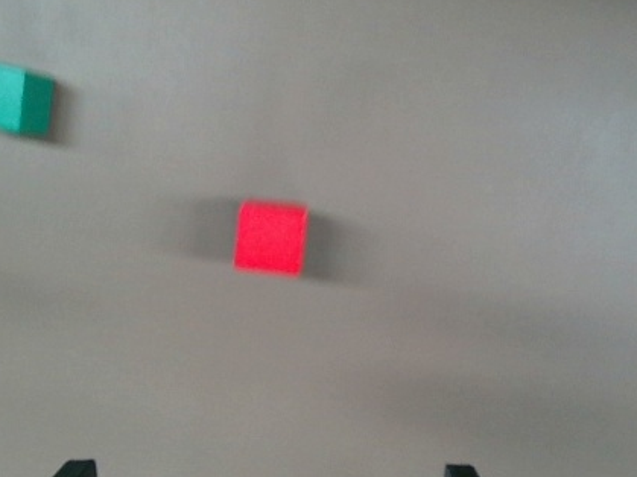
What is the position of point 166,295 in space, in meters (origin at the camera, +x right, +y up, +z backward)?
(-0.138, -0.052, -0.533)

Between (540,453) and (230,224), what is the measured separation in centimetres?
36.7

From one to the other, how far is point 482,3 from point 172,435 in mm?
476

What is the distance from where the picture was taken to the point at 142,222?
0.52m

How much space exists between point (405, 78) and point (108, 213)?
0.28 metres

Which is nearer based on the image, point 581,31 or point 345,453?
point 581,31

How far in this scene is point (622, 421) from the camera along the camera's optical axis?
0.55 m

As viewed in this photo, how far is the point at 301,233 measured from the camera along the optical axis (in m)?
0.46

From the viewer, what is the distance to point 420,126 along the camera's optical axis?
514mm

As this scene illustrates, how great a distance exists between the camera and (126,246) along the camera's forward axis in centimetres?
52.7

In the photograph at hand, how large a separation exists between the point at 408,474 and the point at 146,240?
0.33 m

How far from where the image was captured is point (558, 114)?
0.51m

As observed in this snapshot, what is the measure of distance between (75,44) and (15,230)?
17.1 centimetres

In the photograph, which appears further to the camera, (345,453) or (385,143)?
(345,453)

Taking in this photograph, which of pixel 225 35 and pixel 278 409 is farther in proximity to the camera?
pixel 278 409

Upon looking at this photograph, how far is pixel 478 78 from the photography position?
1.669 ft

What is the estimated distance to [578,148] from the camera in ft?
1.70

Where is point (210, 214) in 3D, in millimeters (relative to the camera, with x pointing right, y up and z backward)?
(-96, 20, -523)

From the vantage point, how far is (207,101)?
51.0 centimetres

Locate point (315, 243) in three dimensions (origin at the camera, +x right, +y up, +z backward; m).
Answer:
(-0.003, -0.005, -0.527)

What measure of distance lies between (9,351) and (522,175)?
1.620 ft
